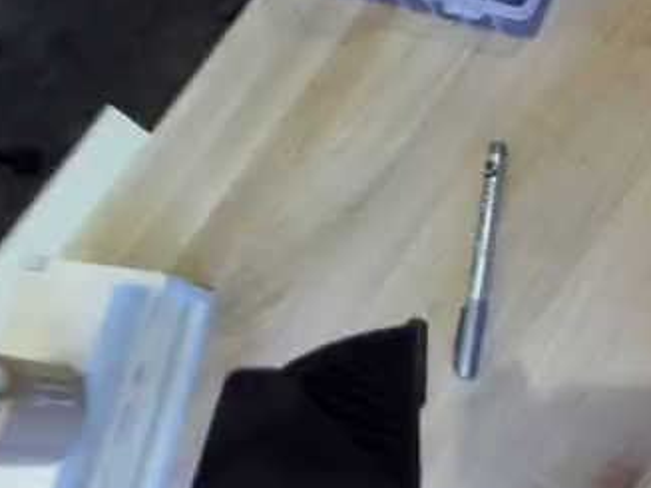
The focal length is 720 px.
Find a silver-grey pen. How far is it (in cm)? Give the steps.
Pixel: (468, 339)
Opposite edges: (464, 379), (497, 142)
Span in pixels = √((497 - 464)² + (379 - 142)²) = 239 px
Real span ≈ 14.2 cm
Depth = focal length × real span / span in pixels = 720 × 14.2 / 239 = 42.8 cm
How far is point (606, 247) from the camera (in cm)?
40.9
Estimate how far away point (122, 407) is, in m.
0.437
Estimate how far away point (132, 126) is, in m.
0.916
